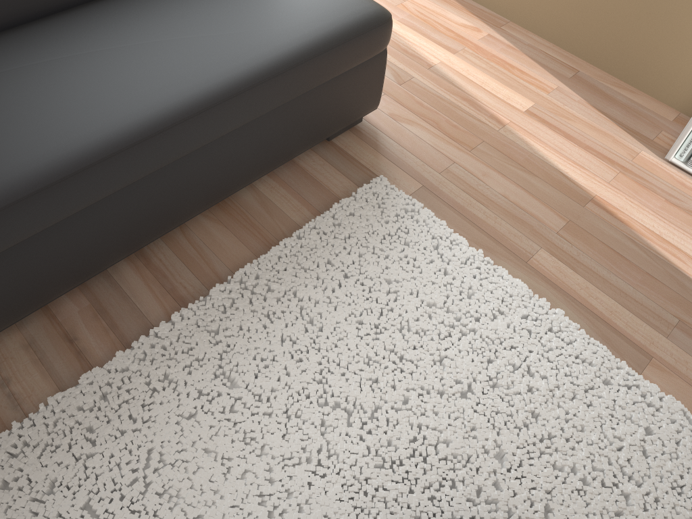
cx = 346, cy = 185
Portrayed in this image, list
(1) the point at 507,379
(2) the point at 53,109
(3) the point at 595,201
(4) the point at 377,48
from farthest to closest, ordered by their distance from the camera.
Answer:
(3) the point at 595,201 > (4) the point at 377,48 > (1) the point at 507,379 > (2) the point at 53,109

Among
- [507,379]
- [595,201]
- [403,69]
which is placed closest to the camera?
[507,379]

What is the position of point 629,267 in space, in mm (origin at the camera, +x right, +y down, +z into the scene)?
(869, 249, 1823)

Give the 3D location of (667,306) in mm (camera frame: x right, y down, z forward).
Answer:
(938, 352, 1736)

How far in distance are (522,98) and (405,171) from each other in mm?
665

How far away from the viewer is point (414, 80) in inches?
93.7

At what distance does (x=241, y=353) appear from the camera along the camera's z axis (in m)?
1.50

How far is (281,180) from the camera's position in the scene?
1.95 m

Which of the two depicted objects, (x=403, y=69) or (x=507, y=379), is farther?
(x=403, y=69)

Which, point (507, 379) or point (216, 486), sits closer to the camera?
point (216, 486)

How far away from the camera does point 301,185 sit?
76.6 inches

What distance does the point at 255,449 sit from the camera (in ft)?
4.43

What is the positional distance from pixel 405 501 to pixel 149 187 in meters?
0.96

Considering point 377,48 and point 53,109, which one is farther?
point 377,48

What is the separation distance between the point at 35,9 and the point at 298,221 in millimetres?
939

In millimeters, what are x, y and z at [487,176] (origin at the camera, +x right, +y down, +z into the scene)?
(487, -34, 2045)

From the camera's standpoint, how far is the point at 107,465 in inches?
51.1

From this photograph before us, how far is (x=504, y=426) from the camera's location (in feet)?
4.66

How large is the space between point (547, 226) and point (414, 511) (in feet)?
3.22

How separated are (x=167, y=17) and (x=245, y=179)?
1.70ft

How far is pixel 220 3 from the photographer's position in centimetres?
177

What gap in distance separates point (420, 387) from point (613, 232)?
876 mm

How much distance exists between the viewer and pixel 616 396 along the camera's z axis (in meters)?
1.50
